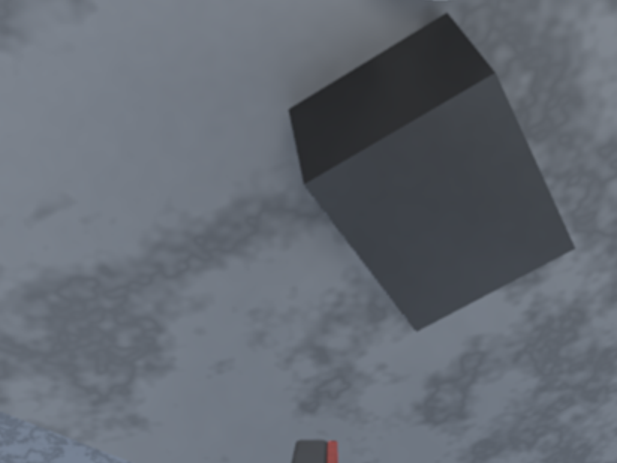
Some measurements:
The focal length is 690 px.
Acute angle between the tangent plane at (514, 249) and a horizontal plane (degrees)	0
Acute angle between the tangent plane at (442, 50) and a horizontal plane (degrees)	90
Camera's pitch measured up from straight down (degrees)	37
